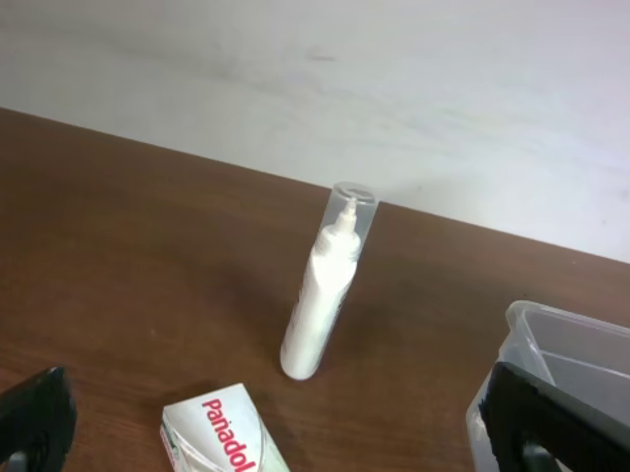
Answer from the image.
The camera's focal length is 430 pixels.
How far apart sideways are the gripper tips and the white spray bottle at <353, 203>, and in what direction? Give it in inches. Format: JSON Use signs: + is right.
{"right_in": 1.6}
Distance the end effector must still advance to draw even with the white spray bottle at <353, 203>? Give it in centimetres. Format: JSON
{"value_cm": 16.8}
